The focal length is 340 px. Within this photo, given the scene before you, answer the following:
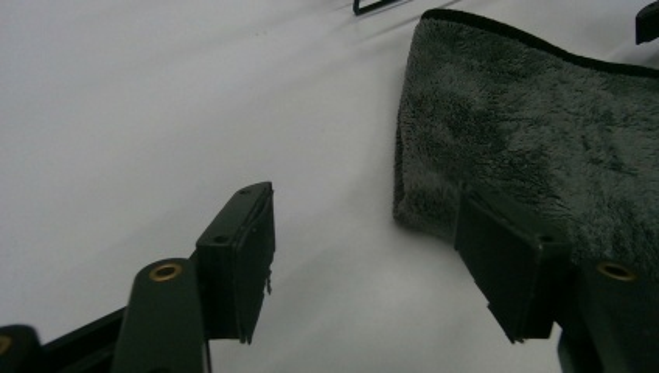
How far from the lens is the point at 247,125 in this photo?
0.629 ft

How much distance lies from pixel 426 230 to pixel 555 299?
0.093 meters

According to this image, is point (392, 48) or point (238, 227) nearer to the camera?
point (238, 227)

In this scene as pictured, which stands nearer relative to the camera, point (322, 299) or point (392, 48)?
point (322, 299)

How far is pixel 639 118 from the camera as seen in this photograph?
0.638 ft

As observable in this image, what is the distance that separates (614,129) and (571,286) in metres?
0.176

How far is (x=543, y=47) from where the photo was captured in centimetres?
20.7

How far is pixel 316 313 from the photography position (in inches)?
5.65

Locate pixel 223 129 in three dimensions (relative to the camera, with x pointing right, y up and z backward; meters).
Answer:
(-0.060, 0.032, -0.188)

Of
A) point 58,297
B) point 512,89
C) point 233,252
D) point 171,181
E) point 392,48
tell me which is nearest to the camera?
point 233,252

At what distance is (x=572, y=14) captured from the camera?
11.40 inches

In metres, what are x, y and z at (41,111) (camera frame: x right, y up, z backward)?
(-0.157, 0.041, -0.182)

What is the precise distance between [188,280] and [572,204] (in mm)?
171

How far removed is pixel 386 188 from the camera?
0.179m

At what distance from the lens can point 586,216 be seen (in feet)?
0.519

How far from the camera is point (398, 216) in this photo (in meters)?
0.169

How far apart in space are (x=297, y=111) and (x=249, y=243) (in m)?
0.136

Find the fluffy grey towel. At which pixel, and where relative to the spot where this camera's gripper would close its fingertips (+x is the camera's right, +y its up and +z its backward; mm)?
[535, 131], offset (99, 37, -64)
